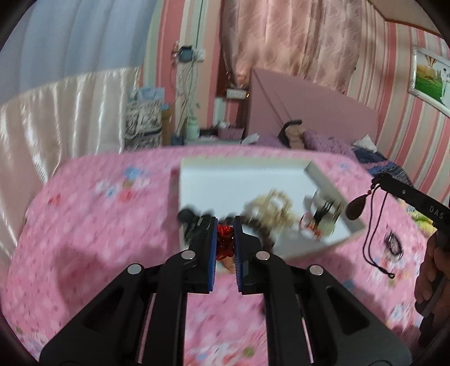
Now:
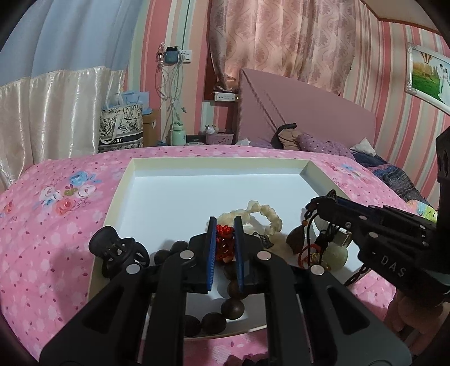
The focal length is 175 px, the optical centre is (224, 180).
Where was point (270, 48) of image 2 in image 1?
[279, 48]
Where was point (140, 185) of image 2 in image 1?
[189, 178]
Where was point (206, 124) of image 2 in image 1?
[218, 119]
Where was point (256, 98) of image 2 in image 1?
[265, 95]
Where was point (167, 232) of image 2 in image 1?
[217, 210]
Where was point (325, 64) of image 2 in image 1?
[331, 64]
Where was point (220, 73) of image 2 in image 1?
[232, 71]
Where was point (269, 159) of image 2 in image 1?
[281, 160]
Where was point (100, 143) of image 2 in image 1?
[125, 137]
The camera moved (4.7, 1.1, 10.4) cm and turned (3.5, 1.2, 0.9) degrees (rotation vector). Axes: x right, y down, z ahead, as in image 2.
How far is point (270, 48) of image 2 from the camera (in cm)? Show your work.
In image 1: (279, 48)
Lens distortion: too large to triangulate
Depth ≈ 96.1 cm
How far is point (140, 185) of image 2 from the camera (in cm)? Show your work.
In image 1: (189, 178)
Lens distortion: too large to triangulate
Depth ≈ 24.1 cm
